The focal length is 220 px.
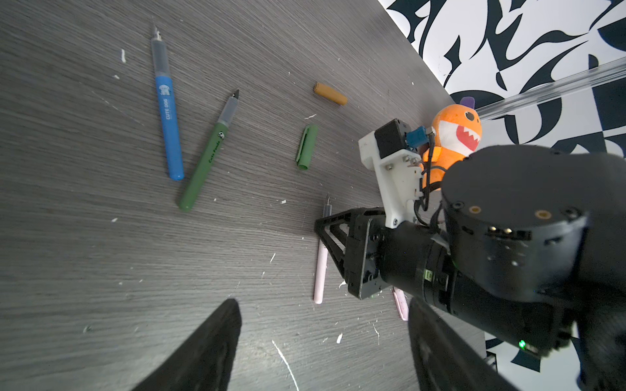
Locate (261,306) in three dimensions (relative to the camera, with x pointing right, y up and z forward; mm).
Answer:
(-59, -112, 218)

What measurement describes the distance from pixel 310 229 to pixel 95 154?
19.9cm

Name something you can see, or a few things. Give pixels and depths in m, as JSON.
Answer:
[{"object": "blue pen", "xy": [167, 111], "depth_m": 0.178}, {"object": "green pen", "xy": [206, 159], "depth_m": 0.194}, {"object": "mustard cap", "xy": [330, 94], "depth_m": 0.311}]

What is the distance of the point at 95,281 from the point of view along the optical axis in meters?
0.146

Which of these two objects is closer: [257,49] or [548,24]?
[257,49]

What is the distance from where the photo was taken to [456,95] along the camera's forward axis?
2.476ft

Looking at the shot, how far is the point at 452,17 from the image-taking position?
0.527 m

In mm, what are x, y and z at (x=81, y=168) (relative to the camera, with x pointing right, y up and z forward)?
(-164, 11, 149)

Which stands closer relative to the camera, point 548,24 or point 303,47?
point 303,47

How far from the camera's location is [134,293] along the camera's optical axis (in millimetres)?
158

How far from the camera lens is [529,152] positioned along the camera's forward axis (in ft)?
0.356

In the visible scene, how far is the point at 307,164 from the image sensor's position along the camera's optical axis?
267 mm

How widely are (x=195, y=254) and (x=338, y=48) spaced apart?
1.123 ft

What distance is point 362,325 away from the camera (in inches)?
12.05

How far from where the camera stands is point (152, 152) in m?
0.176

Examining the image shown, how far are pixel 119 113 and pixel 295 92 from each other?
179 mm

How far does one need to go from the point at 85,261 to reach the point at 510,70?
94.9 centimetres

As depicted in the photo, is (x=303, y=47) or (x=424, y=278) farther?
(x=303, y=47)
